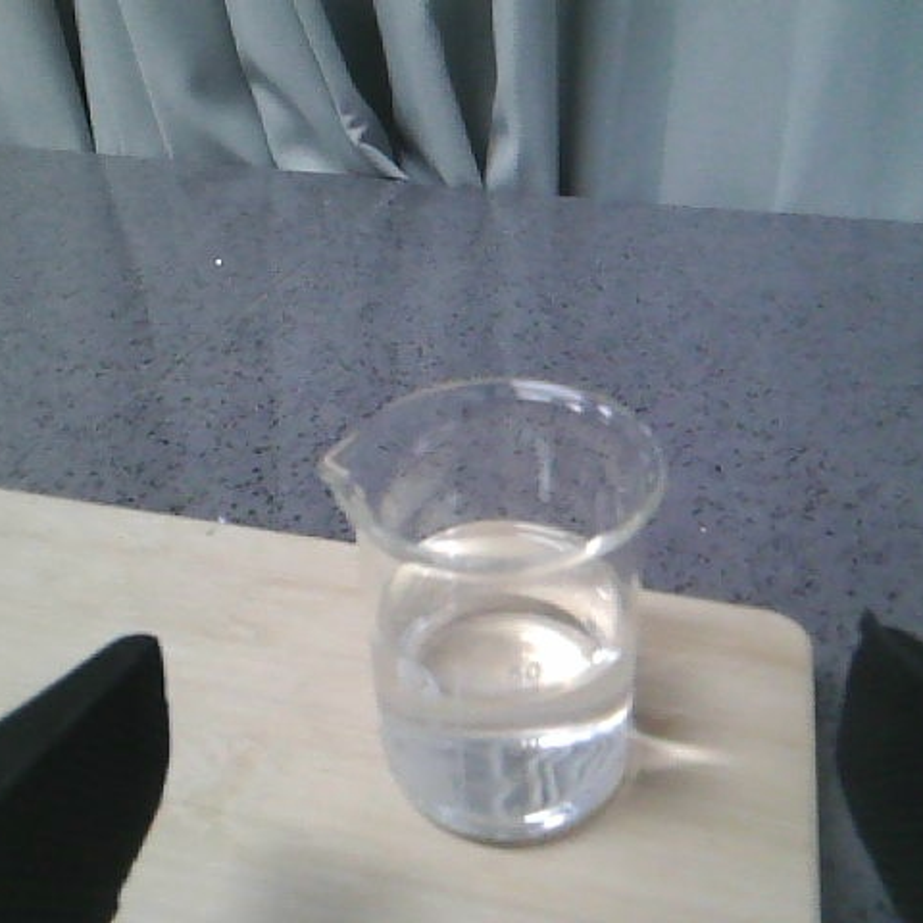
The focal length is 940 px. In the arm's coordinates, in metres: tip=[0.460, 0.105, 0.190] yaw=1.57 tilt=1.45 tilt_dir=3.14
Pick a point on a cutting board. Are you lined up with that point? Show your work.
Cutting board: pixel (285, 825)
Where the gripper would land if it went straight down: below the picture
Error right in the picture ≈ -0.041 m
Error up in the picture ≈ 0.021 m
Picture right, in the arm's axes = (cos(yaw), sin(yaw)) = (cos(1.57), sin(1.57)) = (0.001, 1.000)
Picture up, in the arm's axes = (-sin(yaw), cos(yaw)) = (-1.000, 0.001)
Move = error right · picture right + error up · picture up = -0.041 · (0.001, 1.000) + 0.021 · (-1.000, 0.001) = (-0.021, -0.041) m
Goal = tip + move = (0.460, 0.105) + (-0.021, -0.041) = (0.439, 0.064) m
Length of the move = √((-0.021)² + (-0.041)²) = 0.046 m
Lined up (within 0.02 m)? 0.046 ≥ 0.02, so no
